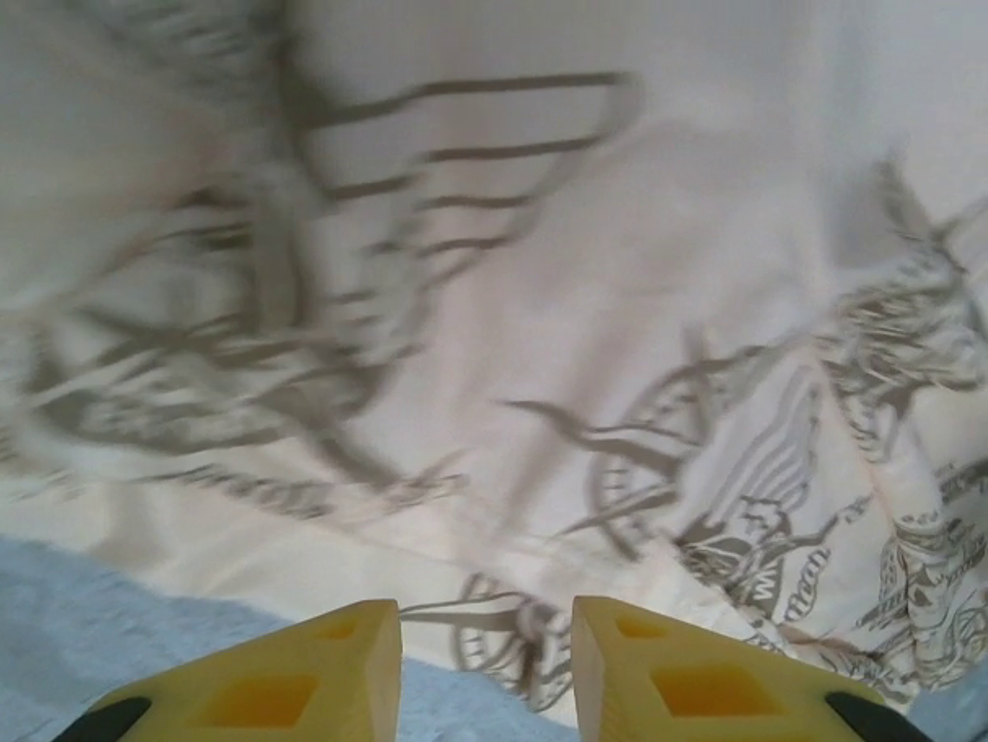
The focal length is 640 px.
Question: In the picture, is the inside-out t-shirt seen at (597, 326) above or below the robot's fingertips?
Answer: Above.

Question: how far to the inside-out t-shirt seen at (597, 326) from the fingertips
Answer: Approximately 90 millimeters.

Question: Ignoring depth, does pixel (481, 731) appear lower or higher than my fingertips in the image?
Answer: Lower.

